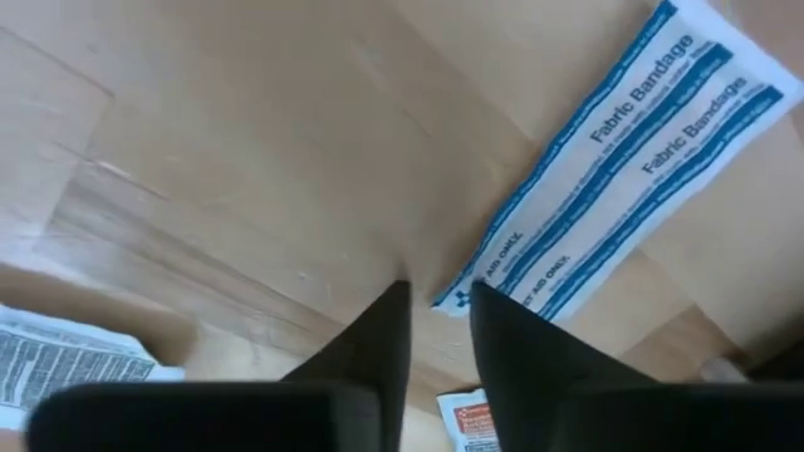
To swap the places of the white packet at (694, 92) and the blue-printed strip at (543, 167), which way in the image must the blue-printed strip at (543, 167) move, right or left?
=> right
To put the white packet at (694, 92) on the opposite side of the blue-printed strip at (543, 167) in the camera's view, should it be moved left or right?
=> left
